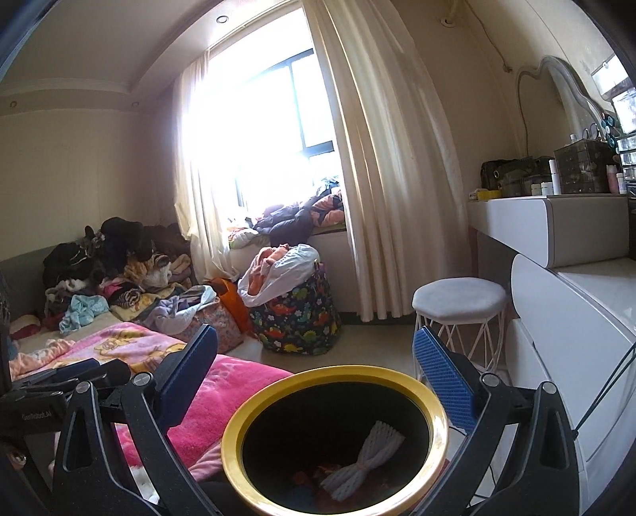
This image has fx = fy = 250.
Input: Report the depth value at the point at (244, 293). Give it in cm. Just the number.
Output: 129.4
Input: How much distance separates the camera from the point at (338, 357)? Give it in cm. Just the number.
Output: 128.1
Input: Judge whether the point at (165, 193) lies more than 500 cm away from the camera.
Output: No
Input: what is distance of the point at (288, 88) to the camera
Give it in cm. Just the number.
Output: 218.7
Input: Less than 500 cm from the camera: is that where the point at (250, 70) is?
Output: Yes
